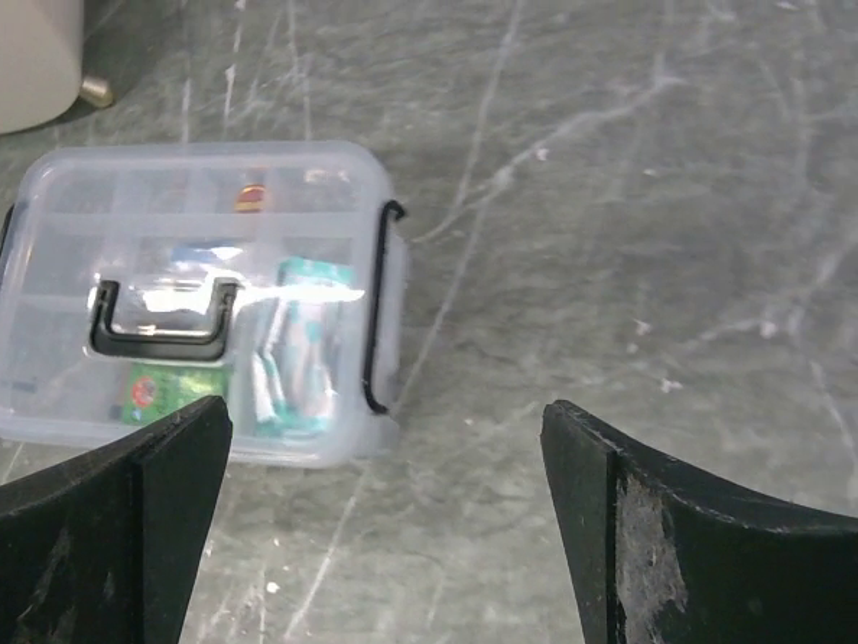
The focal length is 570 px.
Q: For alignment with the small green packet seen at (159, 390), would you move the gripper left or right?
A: left
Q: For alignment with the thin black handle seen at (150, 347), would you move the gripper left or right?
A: left
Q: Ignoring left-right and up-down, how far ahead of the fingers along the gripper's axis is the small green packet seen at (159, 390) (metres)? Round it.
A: approximately 0.08 metres
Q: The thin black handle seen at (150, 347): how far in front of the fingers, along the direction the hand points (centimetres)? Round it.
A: approximately 10 centimetres
